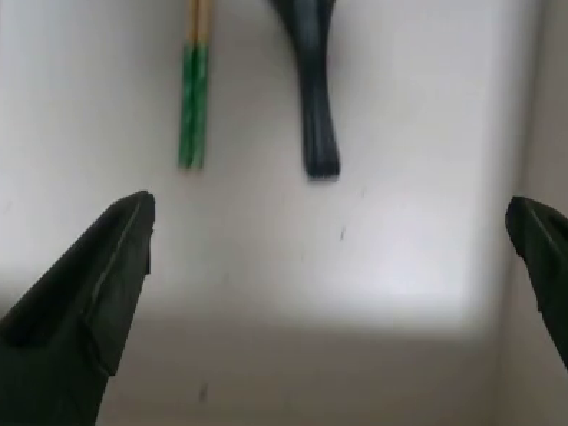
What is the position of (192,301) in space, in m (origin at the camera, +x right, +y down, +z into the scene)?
(-0.054, 0.054, 0.280)

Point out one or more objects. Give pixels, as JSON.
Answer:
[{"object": "black spoon", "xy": [311, 62]}]

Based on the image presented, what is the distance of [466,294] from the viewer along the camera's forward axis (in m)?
0.283

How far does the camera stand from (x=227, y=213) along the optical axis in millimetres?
274

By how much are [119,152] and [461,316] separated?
229mm

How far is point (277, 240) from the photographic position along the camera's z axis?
27.5 cm

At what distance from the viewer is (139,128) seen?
0.271 meters

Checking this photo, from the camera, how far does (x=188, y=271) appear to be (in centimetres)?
28.0

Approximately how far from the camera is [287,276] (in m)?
0.278

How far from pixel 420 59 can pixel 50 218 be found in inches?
8.74

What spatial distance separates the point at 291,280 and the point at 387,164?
0.289 ft

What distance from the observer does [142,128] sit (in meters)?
0.271

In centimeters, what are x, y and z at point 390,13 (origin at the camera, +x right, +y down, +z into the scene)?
(5.7, -10.6, 24.8)

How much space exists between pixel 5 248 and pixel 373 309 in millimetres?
217

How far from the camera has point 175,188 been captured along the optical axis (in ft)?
0.914
